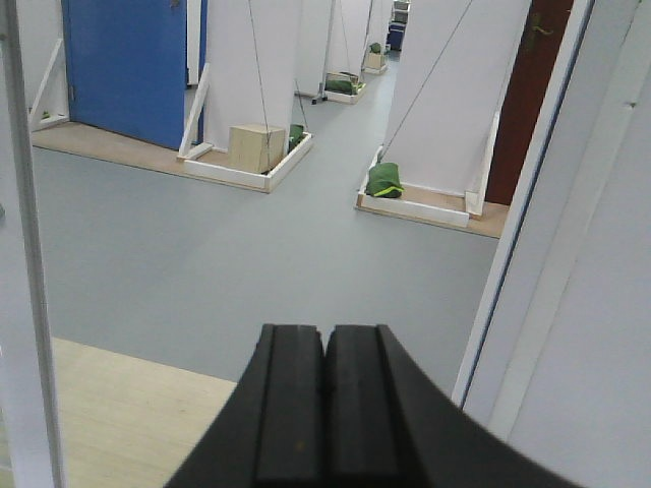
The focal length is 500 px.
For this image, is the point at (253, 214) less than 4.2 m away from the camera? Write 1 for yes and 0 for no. 1
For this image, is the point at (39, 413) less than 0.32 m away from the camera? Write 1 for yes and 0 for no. 0
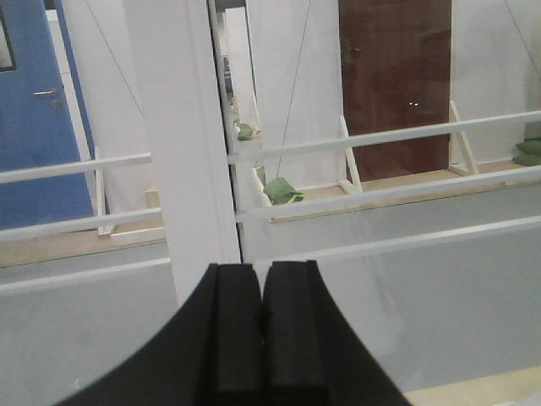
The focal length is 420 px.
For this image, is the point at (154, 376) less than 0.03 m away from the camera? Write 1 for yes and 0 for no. 0
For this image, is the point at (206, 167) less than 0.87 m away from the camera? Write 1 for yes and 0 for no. 1
